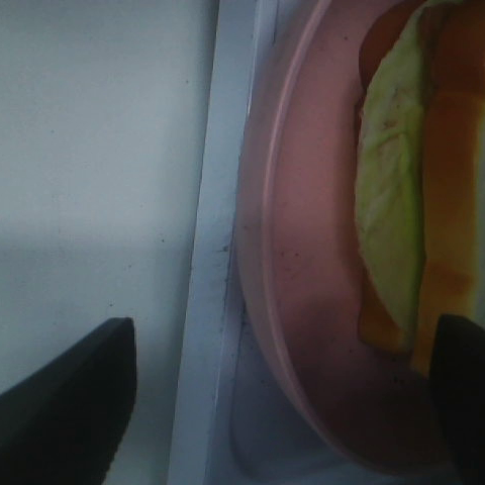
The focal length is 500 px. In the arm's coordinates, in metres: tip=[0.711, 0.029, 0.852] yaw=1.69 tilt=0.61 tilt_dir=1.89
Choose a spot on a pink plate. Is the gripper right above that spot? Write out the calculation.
Pink plate: at (305, 253)
Where the gripper would land: (129, 246)
Offset right in the picture ≈ 0.047 m
Offset up in the picture ≈ 0.003 m
Picture right, in the arm's axes = (cos(yaw), sin(yaw)) = (cos(1.69), sin(1.69)) = (-0.119, 0.993)
Picture up, in the arm's axes = (-sin(yaw), cos(yaw)) = (-0.993, -0.119)
Move = offset right * picture right + offset up * picture up = 0.047 * (-0.119, 0.993) + 0.003 * (-0.993, -0.119) = (-0.009, 0.046) m
New position = tip + move = (0.711, 0.029) + (-0.009, 0.046) = (0.702, 0.075) m
Length of the move = sqrt((-0.009)^2 + 0.046^2) = 0.047 m
Lined up (within 0.02 m)? 0.047 >= 0.02, so no
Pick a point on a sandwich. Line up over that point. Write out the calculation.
Sandwich: at (467, 182)
Where the gripper would land: (129, 246)
Offset right in the picture ≈ 0.082 m
Offset up in the picture ≈ 0.034 m
Picture right, in the arm's axes = (cos(yaw), sin(yaw)) = (cos(1.69), sin(1.69)) = (-0.119, 0.993)
Picture up, in the arm's axes = (-sin(yaw), cos(yaw)) = (-0.993, -0.119)
Move = offset right * picture right + offset up * picture up = 0.082 * (-0.119, 0.993) + 0.034 * (-0.993, -0.119) = (-0.044, 0.077) m
New position = tip + move = (0.711, 0.029) + (-0.044, 0.077) = (0.667, 0.106) m
Length of the move = sqrt((-0.044)^2 + 0.077^2) = 0.089 m
Already lined up (within 0.02 m)? 0.089 >= 0.02, so no
